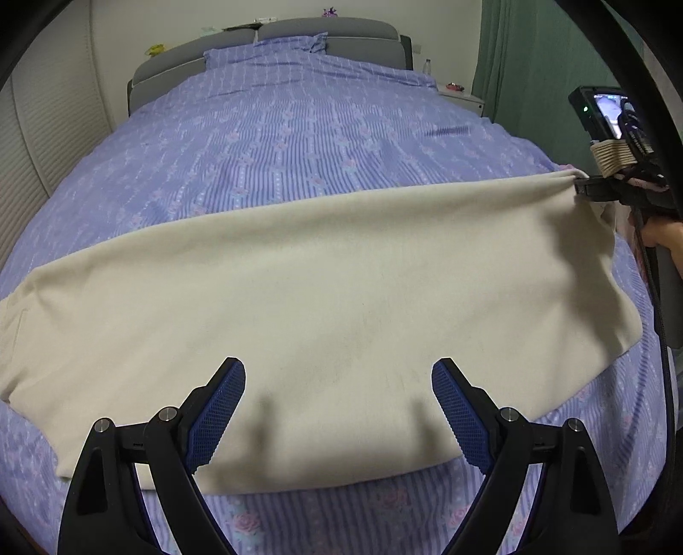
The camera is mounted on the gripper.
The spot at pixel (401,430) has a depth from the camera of 157 millimeters.
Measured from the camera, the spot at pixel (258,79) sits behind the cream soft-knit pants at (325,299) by 625 millimeters.
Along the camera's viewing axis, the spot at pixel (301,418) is 157 millimeters out.
